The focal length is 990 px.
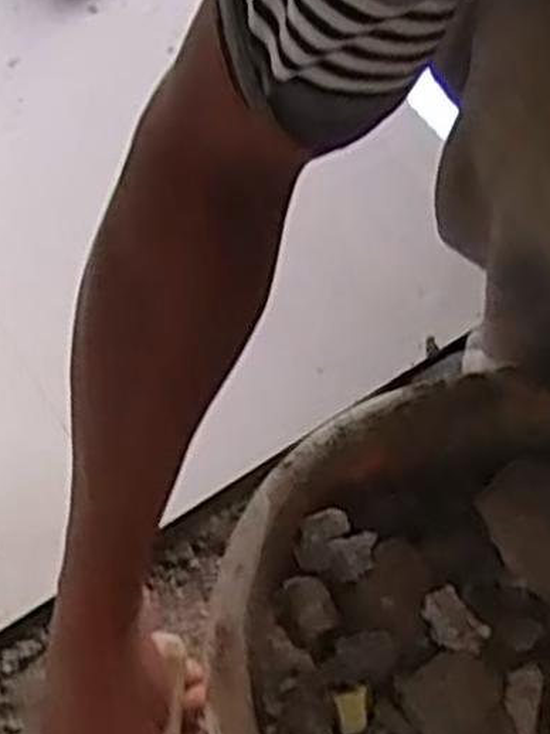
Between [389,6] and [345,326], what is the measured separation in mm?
368

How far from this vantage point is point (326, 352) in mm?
661

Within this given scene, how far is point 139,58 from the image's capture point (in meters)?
0.79

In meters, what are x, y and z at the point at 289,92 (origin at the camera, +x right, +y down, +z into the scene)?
(0.005, -0.097, 0.352)

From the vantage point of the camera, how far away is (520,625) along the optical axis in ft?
1.52

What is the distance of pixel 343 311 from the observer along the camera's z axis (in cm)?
65.9

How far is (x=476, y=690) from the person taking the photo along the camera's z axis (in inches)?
17.54

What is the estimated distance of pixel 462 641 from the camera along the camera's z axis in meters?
0.45

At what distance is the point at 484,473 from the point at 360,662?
0.12 meters

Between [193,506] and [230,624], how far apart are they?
7.45 inches

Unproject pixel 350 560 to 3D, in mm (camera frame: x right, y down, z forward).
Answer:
(36, 92, 470)

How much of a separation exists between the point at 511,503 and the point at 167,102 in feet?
0.78

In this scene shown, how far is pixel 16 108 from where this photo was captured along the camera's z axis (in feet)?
2.48

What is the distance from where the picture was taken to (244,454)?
639 mm

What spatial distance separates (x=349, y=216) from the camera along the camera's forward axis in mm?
646

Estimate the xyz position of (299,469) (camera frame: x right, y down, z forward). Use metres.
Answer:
(0.011, 0.049, 0.463)

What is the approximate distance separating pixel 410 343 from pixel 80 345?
28.9cm
